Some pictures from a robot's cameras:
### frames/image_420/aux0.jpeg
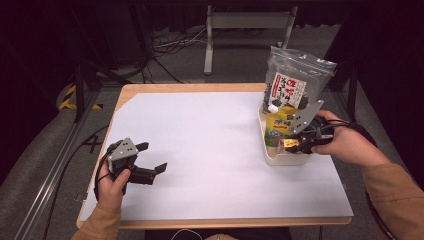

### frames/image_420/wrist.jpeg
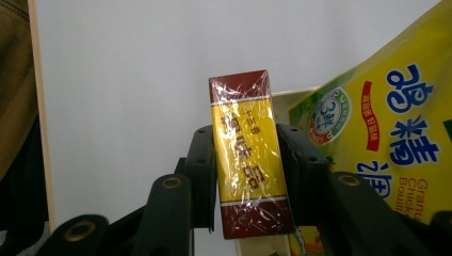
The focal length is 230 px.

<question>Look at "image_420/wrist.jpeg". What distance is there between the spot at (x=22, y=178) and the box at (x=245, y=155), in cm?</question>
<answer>about 32.3 cm</answer>
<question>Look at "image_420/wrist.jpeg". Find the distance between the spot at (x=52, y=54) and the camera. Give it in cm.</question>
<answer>about 22.6 cm</answer>
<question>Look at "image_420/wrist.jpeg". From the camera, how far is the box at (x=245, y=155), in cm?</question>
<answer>about 8.8 cm</answer>
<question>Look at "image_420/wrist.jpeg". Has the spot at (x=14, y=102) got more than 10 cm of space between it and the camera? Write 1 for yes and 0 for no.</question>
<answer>1</answer>
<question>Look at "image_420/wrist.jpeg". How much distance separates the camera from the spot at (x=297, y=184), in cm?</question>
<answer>about 7.5 cm</answer>
